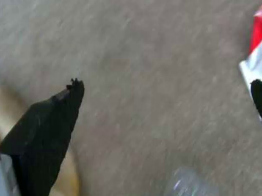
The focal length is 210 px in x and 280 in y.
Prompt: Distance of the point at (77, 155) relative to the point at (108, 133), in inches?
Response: About 1.7 inches.

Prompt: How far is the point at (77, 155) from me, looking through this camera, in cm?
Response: About 27.5 centimetres.

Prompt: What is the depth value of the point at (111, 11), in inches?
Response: About 11.7 inches.

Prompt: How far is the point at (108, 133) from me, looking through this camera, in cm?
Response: About 27.5 centimetres.

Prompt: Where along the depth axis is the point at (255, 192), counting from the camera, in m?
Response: About 0.248 metres.

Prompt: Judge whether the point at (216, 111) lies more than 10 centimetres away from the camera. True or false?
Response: True.

